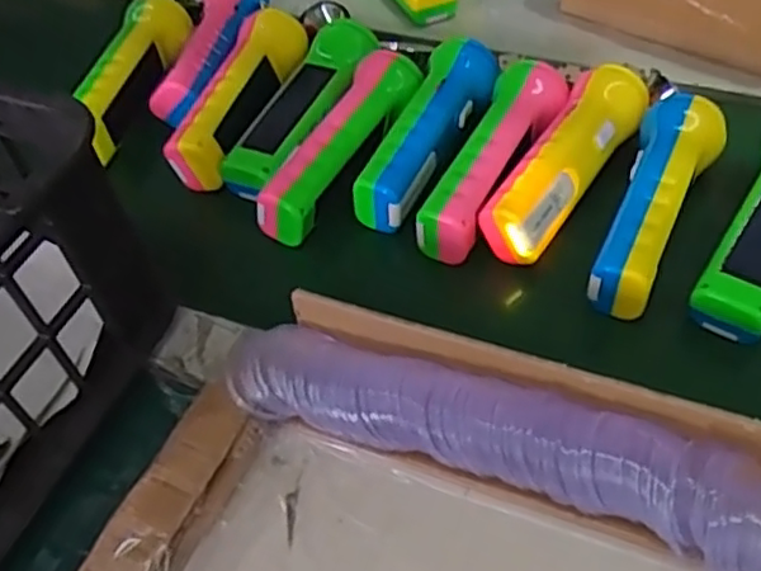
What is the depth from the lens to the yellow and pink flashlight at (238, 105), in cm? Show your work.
Edges: (290, 14), (182, 182)
Actual size across the line of sight ~ 14.7 cm
Size in the image = sqrt((290 - 182)**2 + (182 - 14)**2) = 200 px
Focal length ~ 770 px
Depth = focal length * actual size / size in the image = 770 * 14.7 / 200 = 56.6 cm
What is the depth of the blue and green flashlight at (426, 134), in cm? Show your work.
Edges: (480, 42), (368, 228)
Actual size across the line of sight ~ 14.7 cm
Size in the image = sqrt((480 - 368)**2 + (228 - 42)**2) = 217 px
Depth = focal length * actual size / size in the image = 770 * 14.7 / 217 = 52.2 cm
